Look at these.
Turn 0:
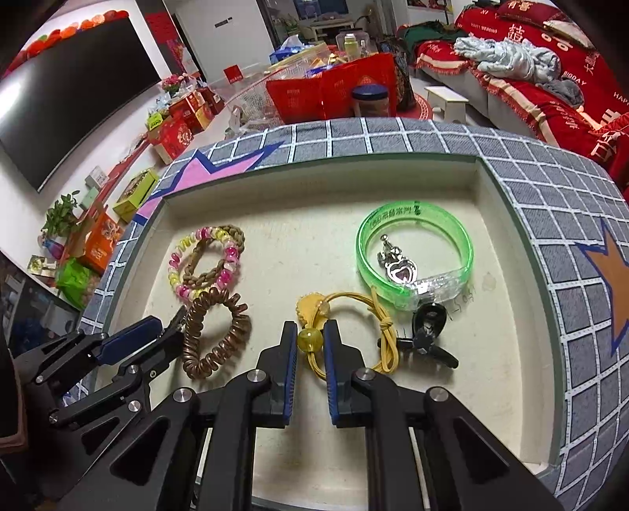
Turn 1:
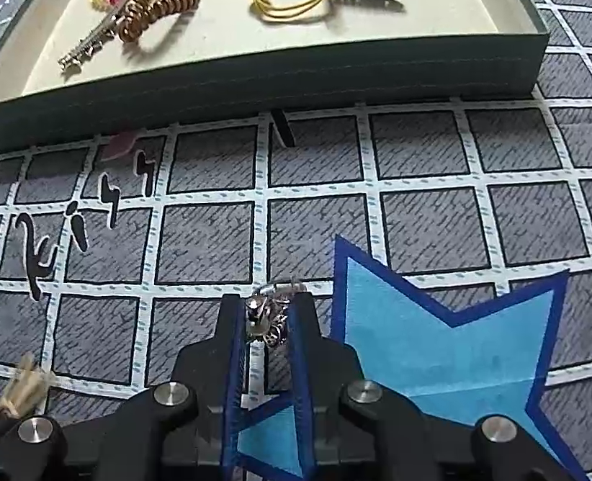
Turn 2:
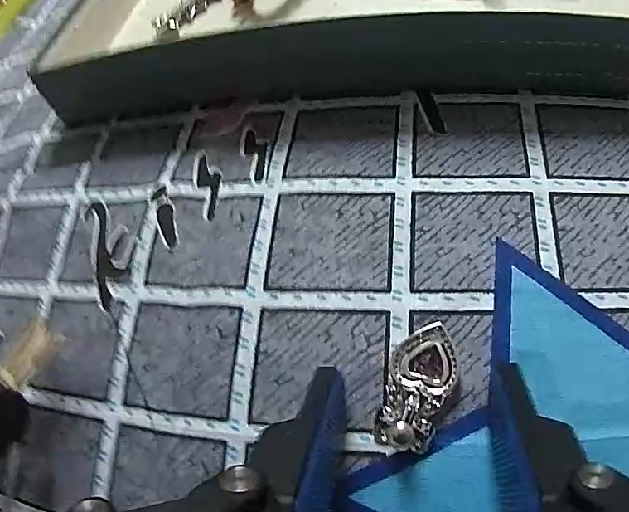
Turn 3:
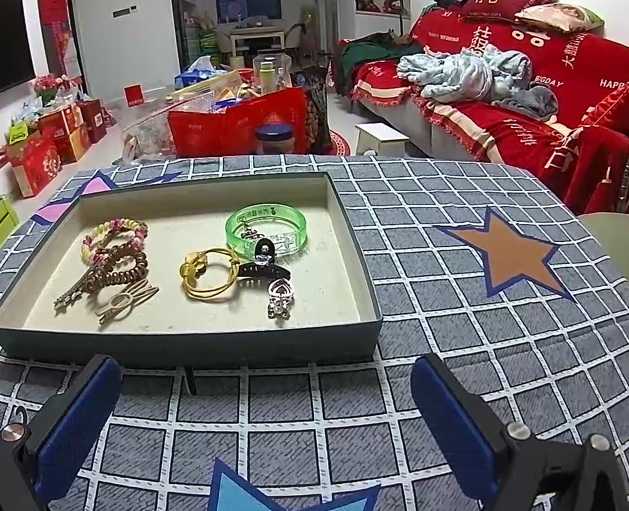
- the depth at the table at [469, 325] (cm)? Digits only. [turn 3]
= 24.2
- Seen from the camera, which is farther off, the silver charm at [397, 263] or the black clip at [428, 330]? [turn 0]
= silver charm
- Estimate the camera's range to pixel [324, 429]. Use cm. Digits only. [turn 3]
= 17.9
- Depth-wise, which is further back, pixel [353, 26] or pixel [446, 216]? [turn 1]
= pixel [353, 26]
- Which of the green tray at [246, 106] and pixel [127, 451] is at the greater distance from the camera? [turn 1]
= green tray at [246, 106]
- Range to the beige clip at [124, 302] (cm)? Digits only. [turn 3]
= 24.2
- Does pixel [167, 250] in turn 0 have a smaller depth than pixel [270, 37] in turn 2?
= No.
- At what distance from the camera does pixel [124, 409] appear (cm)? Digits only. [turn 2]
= 14.4
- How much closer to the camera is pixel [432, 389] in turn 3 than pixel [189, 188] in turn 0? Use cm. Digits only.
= 10.3
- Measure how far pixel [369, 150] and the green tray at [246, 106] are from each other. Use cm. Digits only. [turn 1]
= 5.7
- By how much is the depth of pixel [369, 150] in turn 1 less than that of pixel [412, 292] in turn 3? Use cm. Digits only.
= 9.4
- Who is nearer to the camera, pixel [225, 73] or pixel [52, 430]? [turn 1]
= pixel [52, 430]
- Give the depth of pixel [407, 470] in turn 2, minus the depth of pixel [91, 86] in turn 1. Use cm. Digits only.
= -5.2
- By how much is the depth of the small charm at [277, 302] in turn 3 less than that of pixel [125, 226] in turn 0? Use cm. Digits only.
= 112.4
